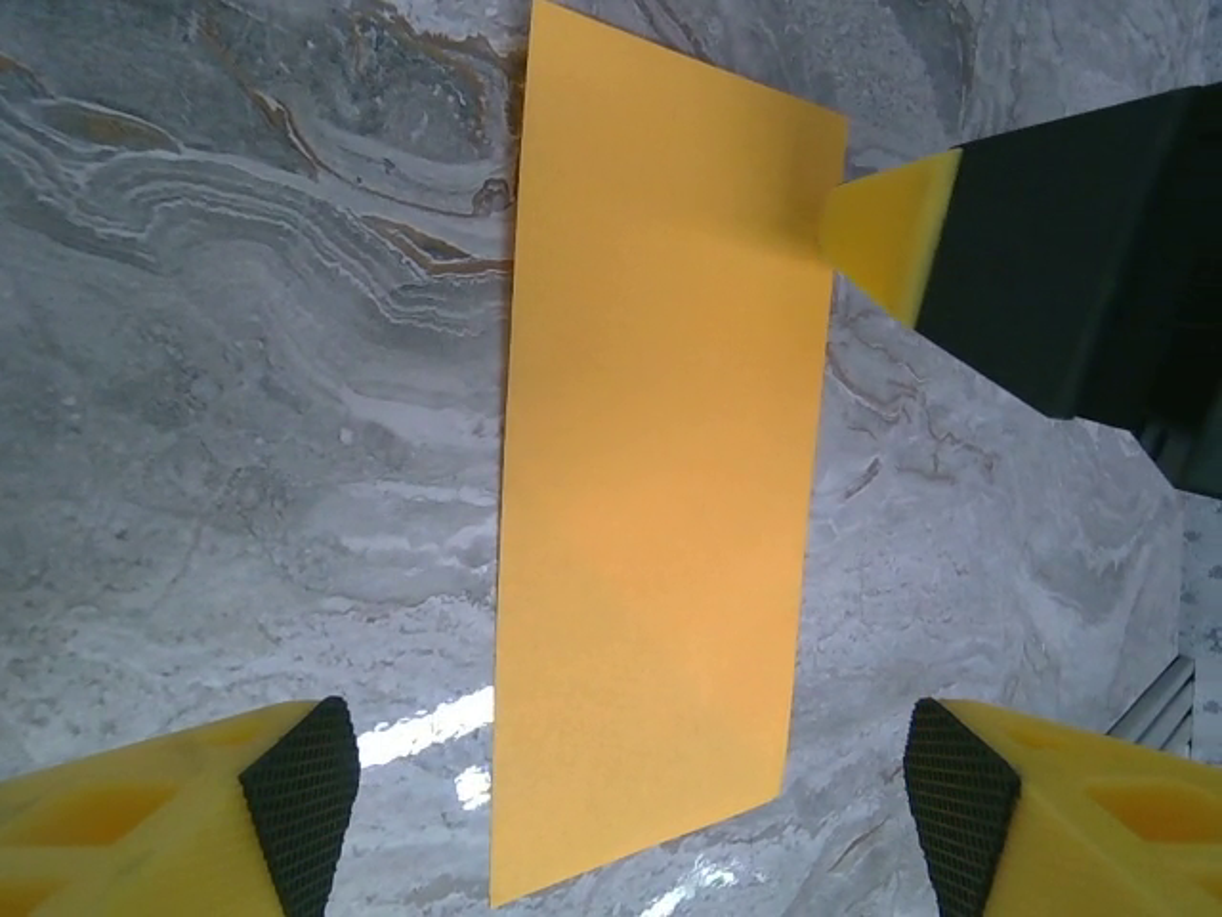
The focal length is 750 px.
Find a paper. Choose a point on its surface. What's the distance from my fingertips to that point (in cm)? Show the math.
Where the fingertips would meet: pixel (630, 741), depth ≈ 9.3 cm
Paper: pixel (673, 287), depth ≈ 18.6 cm
Ahead = object depth − fingertip depth = 18.6 − 9.3 = 9.3 cm
Right of the fingertips ≈ 1.2 cm
Down from the fingertips ≈ -7.8 cm
Total distance = √(ahead² + right² + down²) = √(9.3² + 1.2² + (-7.8)²) = 12.2 cm
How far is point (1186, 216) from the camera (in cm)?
13.3
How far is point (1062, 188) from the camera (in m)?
0.135
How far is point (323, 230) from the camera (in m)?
0.130
